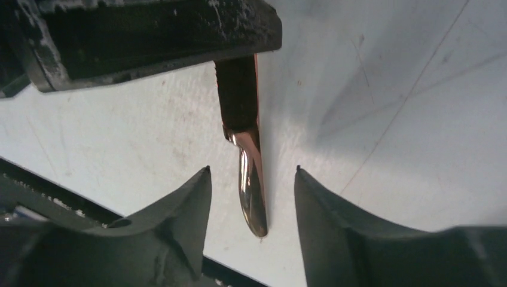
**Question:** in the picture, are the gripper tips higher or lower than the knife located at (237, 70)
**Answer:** lower

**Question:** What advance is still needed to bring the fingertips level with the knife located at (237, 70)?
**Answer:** 25 mm

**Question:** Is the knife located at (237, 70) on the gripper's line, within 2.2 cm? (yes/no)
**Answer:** no

